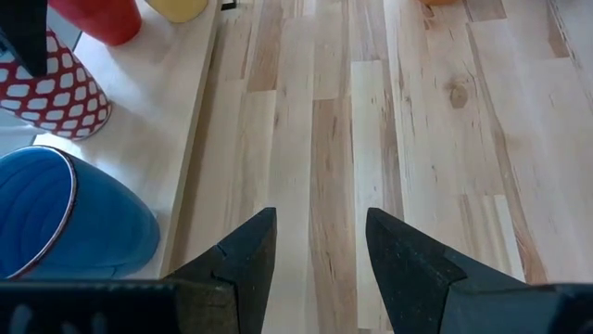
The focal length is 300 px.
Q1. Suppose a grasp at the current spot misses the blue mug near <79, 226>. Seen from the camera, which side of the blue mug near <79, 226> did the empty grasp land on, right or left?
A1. right

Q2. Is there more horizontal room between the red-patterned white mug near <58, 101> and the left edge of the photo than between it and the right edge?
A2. no

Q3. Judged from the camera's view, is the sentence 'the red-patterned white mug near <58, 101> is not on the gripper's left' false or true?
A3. false

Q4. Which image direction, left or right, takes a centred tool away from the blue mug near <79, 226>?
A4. right

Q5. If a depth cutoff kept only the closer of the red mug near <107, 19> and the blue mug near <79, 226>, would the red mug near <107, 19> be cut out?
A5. yes

